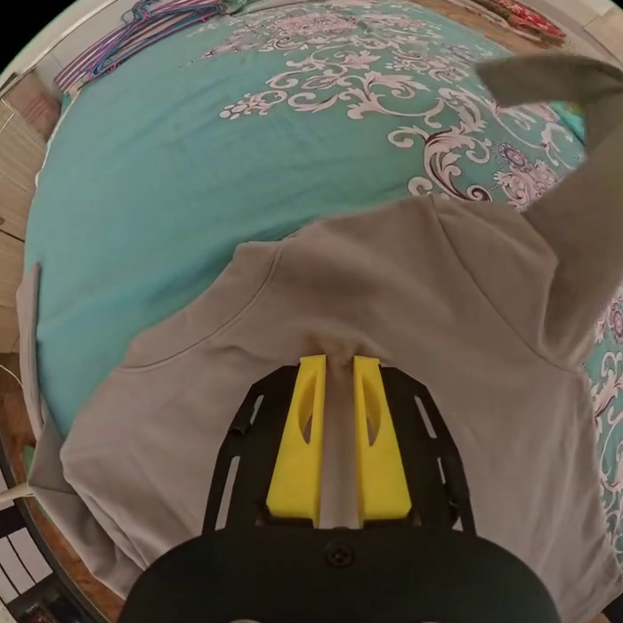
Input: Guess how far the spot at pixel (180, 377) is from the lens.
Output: 18.0 centimeters.
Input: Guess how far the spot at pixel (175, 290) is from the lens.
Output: 19.9 centimeters.
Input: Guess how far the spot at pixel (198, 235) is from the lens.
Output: 20.6 centimeters.
